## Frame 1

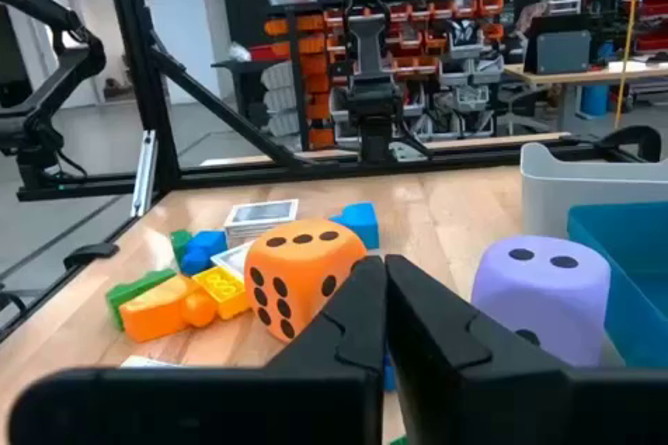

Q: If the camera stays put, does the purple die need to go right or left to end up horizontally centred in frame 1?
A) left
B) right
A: A
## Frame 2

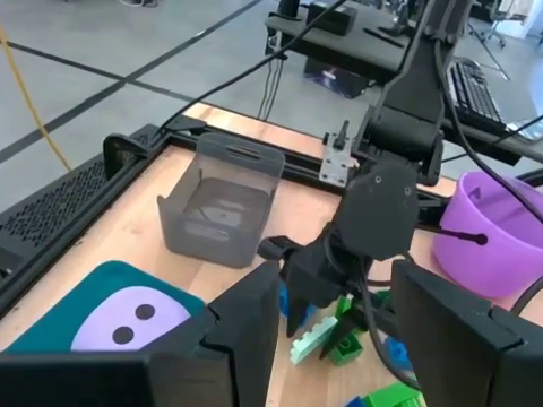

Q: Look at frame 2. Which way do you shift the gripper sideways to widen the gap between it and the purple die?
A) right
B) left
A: A
